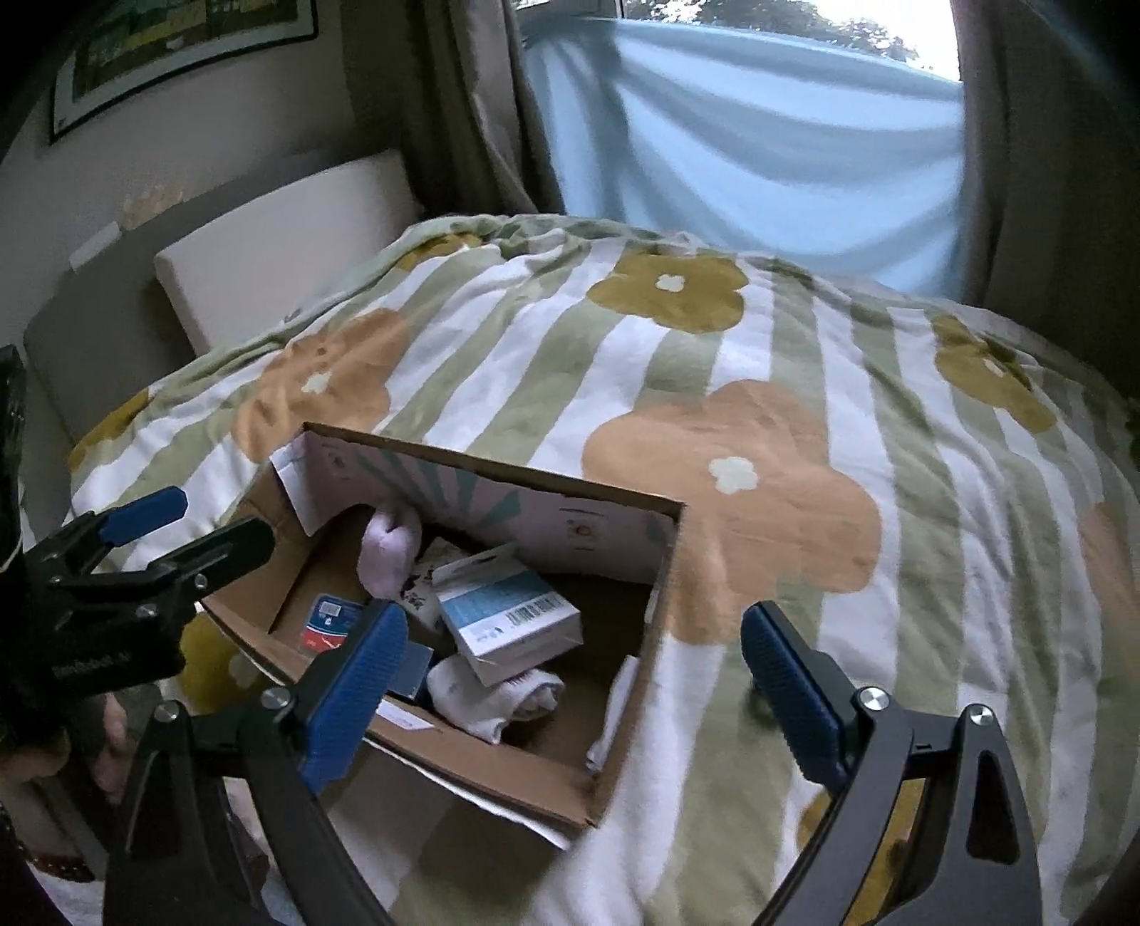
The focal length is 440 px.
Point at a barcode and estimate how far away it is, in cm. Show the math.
Pixel: (548, 602)
Edge pixels: (509, 620), (559, 597)
Apparent span = sqrt((559 - 509)^2 + (620 - 597)^2) = 55 px
Actual span: about 3.3 cm
Depth = focal length * actual span / apparent span = 440 * 3.3 / 55 = 26.4 cm
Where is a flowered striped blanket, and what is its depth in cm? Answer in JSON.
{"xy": [904, 471], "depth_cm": 33.7}
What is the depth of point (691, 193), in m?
0.954
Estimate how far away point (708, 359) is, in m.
0.492
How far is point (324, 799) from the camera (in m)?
0.206
